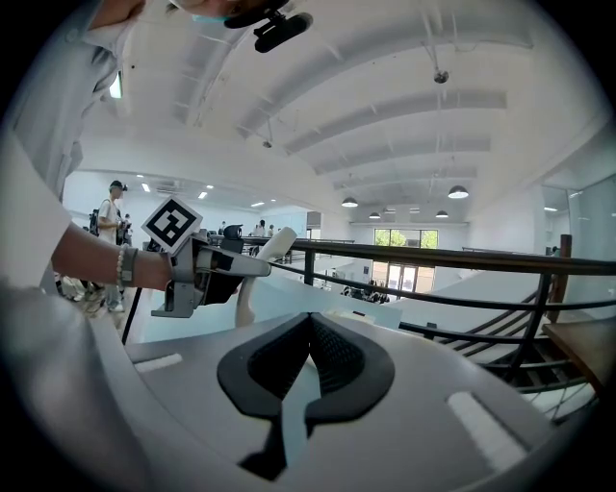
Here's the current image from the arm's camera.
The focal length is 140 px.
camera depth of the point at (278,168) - 168.6 in
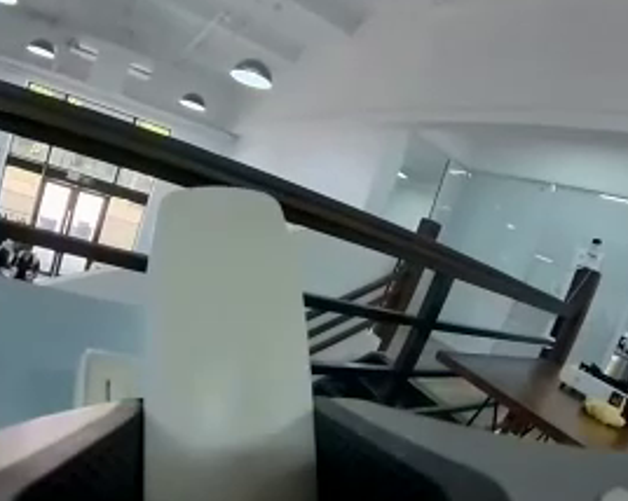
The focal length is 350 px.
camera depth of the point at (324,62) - 192.7 in
